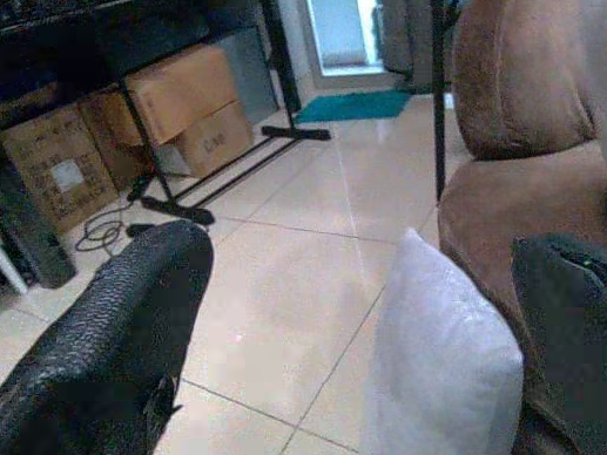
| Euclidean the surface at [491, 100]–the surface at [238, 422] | 70.7 centimeters |
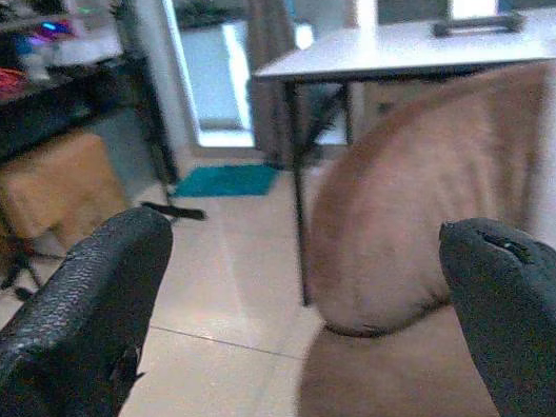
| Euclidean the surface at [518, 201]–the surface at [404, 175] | 19.0 centimeters |
